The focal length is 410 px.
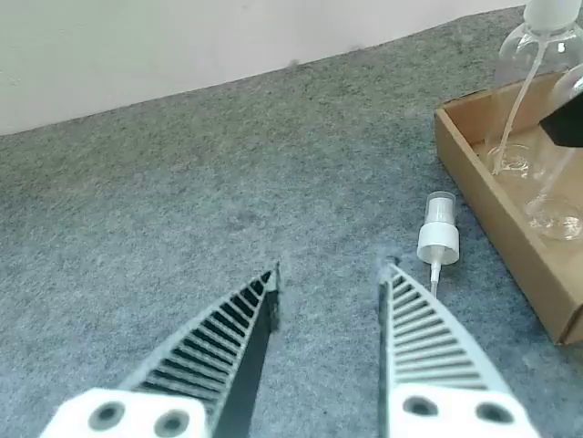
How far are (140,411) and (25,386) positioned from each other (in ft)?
0.804

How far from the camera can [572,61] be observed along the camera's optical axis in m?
0.208

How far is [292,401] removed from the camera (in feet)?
0.703

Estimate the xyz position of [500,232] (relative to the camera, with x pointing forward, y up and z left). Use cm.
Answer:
(22.4, -0.8, -11.4)

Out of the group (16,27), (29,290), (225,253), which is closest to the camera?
(225,253)

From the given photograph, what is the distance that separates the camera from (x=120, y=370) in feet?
0.826

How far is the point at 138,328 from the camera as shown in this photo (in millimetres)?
268

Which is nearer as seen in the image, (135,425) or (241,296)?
(135,425)

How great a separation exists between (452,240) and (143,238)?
22.4cm

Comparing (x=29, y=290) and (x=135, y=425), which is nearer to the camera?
(x=135, y=425)

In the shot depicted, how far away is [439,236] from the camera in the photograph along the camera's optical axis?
9.15 inches

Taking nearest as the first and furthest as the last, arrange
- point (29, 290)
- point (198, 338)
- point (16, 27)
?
point (198, 338) → point (29, 290) → point (16, 27)

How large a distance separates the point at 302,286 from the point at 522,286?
121 millimetres

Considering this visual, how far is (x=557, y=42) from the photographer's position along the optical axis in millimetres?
201

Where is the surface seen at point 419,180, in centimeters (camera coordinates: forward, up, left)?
(28.9, 2.6, -9.0)

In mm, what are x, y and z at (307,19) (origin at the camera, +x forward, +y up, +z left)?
(397, 191, -16)

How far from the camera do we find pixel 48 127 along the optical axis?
1.567 feet

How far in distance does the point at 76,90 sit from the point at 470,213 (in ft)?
1.384

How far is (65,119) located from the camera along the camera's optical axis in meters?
0.477

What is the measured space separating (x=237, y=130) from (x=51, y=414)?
0.843 ft

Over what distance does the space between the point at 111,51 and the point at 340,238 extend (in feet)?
1.049

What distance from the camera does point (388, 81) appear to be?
370 mm
